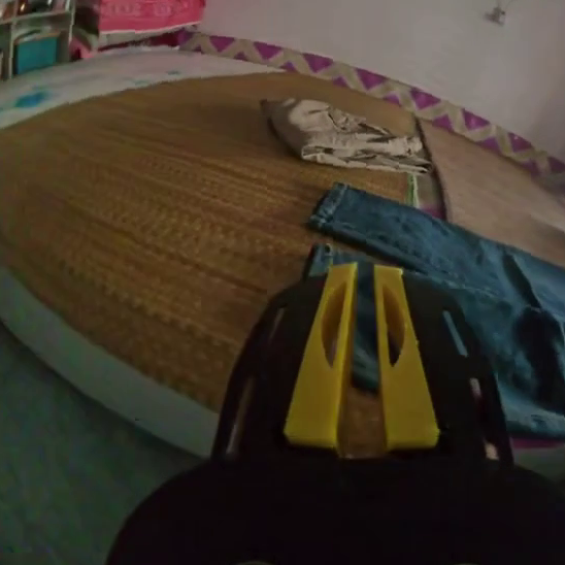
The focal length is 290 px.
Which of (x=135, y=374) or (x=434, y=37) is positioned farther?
(x=434, y=37)

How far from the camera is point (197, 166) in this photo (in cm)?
60.1

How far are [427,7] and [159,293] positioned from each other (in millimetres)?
2622

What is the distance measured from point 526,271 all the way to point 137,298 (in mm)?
797

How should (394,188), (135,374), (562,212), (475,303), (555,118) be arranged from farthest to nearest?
1. (555,118)
2. (562,212)
3. (394,188)
4. (475,303)
5. (135,374)

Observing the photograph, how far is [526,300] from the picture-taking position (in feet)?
1.54

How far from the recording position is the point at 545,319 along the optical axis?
1.354 feet

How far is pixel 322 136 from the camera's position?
0.66 m

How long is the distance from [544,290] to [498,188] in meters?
0.74

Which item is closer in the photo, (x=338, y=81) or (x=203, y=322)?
(x=203, y=322)

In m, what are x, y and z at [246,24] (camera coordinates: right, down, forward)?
(-0.475, -2.114, 1.911)

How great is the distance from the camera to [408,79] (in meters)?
1.85

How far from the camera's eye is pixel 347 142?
68.6cm

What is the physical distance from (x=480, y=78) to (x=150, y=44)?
279.2 centimetres

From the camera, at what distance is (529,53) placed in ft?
4.20

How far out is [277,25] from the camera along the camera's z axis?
6.106ft

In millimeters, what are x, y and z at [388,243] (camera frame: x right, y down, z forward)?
(189, -70, 502)

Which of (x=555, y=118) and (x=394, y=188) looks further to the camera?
(x=555, y=118)

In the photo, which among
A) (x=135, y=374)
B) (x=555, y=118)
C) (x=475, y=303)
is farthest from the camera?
(x=555, y=118)

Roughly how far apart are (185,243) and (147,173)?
0.24m

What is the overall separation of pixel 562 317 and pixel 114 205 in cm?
93.9

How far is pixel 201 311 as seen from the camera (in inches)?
14.36

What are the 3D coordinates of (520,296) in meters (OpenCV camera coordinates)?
(0.498, 0.038, 0.479)
